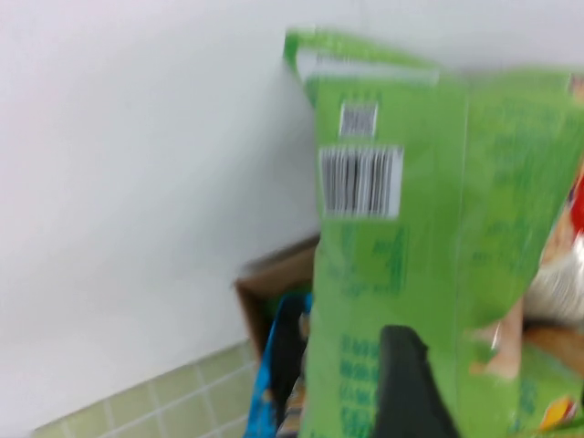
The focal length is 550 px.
- What's the distance from my viewpoint to the point at (106,402), in millimeters? Number only.
= 536
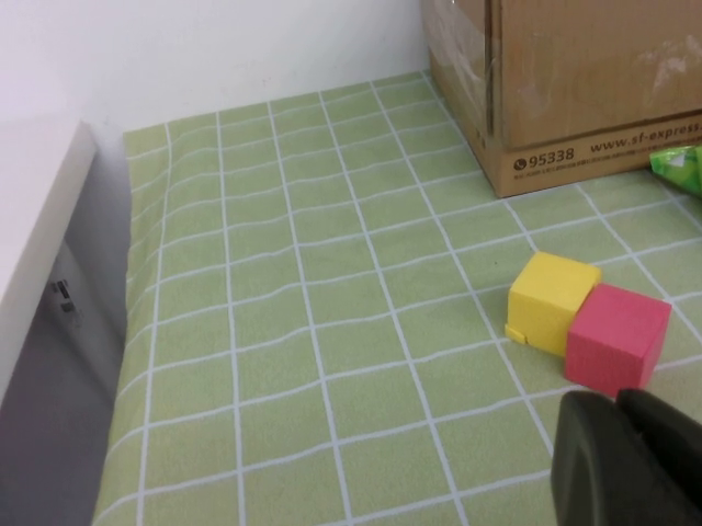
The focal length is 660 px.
- What's the distance from my viewpoint to the point at (552,453), in millimeters? Number only.
= 308
